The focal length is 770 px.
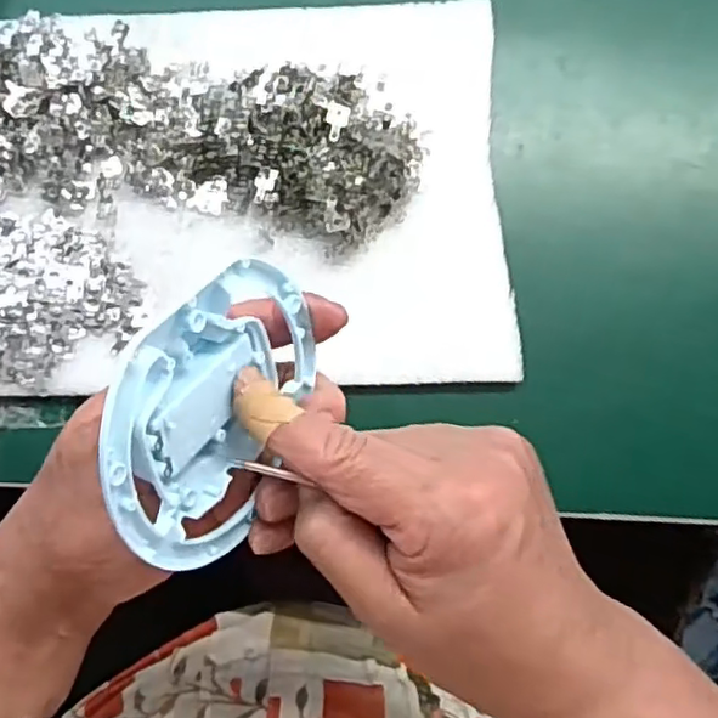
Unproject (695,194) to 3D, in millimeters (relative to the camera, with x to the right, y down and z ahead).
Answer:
(159, -80, 395)

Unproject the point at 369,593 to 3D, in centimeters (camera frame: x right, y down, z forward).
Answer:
(0.2, 7.6, 25.6)

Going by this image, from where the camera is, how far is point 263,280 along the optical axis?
262 mm

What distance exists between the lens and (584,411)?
1.257 ft

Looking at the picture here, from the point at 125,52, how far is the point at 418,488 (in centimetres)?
25.5

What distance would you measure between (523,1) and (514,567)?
0.292 meters

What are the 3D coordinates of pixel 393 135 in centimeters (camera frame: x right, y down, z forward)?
(1.4, -10.5, 36.1)

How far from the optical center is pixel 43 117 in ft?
1.109

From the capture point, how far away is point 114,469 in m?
0.214

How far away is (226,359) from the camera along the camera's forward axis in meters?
0.261

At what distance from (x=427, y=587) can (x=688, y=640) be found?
0.577 meters

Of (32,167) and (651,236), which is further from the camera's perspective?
(651,236)

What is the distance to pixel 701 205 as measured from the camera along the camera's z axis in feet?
1.296

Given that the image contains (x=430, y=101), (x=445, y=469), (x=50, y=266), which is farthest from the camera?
(x=430, y=101)

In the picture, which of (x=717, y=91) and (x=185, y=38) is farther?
(x=717, y=91)

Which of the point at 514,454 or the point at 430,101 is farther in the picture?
the point at 430,101

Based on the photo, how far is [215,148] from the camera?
1.145ft

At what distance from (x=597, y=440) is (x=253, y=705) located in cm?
21.7

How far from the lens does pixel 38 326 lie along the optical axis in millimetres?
333

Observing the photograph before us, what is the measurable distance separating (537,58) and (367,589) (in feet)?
0.912

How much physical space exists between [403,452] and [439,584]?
0.135 ft

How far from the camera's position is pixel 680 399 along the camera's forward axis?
38.7 centimetres

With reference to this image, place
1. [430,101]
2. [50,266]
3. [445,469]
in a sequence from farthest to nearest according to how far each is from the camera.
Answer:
[430,101] → [50,266] → [445,469]
